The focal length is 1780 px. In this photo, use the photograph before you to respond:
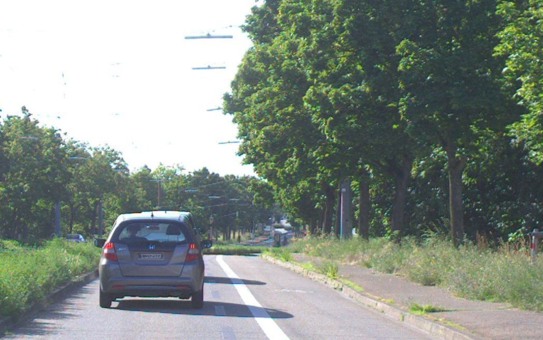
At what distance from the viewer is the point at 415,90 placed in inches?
1631

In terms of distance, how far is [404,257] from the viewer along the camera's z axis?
1844 inches

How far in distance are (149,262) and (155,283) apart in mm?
338

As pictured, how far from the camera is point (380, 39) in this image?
41853 millimetres

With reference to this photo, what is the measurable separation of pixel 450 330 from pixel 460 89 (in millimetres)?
16934

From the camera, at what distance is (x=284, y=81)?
56.0m

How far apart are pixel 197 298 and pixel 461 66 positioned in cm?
1392

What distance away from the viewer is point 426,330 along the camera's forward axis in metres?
24.3

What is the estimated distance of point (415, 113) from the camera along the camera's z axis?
4300 cm

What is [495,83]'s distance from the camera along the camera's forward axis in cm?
3987

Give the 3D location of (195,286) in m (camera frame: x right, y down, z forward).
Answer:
(-1.17, 1.78, 27.35)

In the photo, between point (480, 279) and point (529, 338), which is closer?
point (529, 338)

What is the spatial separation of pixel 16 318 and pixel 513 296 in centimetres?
859

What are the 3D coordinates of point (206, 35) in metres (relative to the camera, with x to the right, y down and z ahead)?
(-2.14, -4.41, 59.12)

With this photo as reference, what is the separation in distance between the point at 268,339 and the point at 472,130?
20.7 m

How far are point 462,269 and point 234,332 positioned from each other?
1387cm

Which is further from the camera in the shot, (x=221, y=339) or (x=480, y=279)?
(x=480, y=279)

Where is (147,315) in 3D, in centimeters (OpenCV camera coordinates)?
(-180, 209, 2574)

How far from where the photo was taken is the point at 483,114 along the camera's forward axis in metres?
42.4

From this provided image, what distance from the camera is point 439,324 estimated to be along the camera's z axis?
80.8 feet
